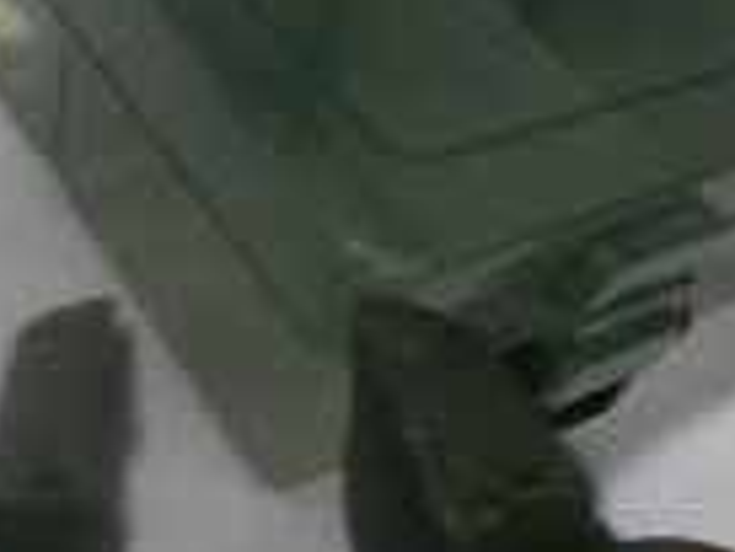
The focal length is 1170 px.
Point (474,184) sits 13.6 cm from the camera.
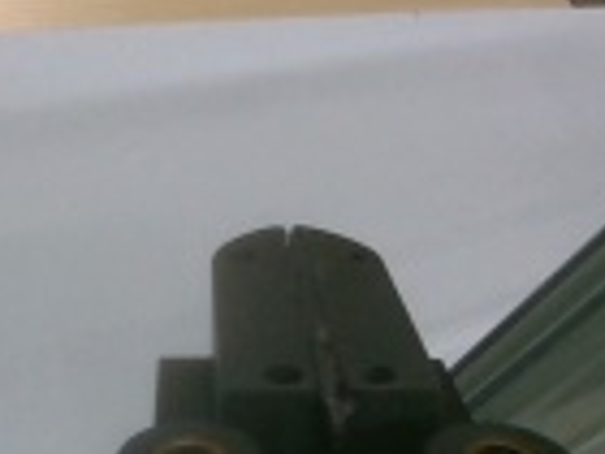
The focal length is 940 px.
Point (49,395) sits 18.0 cm from the camera.
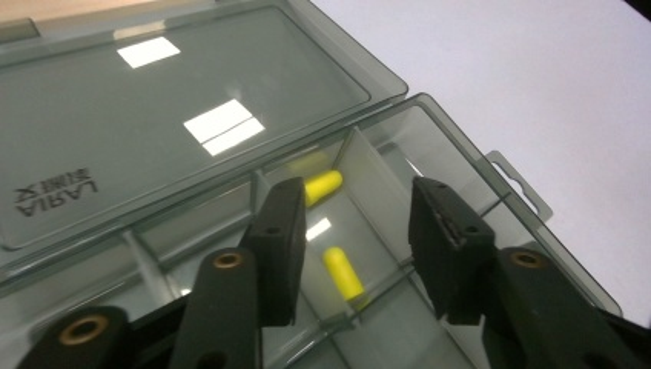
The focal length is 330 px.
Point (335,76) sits 21.7 cm from the camera.
